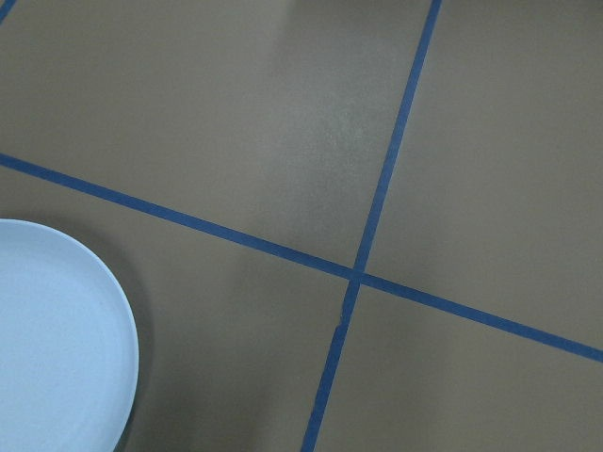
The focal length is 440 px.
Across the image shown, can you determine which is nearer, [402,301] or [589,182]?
[402,301]

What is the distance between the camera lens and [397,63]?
43.6 cm

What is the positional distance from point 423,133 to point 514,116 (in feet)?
0.32

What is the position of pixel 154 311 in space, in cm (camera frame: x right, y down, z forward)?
(-12.0, 7.0, 35.3)

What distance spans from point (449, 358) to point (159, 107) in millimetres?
338

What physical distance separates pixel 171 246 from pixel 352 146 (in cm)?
18.7

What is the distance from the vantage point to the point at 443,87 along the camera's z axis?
433mm

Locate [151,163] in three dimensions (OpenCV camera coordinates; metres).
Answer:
(-0.134, -0.054, 0.387)

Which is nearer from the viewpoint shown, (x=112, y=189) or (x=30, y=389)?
(x=30, y=389)

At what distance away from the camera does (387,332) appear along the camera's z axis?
364 millimetres

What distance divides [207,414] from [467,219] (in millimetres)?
277

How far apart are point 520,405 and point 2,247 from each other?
0.44m

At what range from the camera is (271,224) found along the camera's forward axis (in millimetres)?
381

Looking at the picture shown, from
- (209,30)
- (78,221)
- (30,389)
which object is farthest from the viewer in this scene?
(209,30)

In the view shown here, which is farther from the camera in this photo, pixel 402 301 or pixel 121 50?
pixel 121 50

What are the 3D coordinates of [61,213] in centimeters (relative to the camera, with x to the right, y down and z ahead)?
(-20.4, -1.0, 36.8)

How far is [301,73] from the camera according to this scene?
1.391 ft

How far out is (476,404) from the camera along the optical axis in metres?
0.35

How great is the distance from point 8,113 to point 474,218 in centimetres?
43.0

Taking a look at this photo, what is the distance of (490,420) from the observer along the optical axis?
352mm

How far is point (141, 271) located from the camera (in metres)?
0.36

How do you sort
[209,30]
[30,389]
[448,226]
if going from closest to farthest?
1. [30,389]
2. [448,226]
3. [209,30]

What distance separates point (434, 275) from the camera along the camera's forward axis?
38.1cm
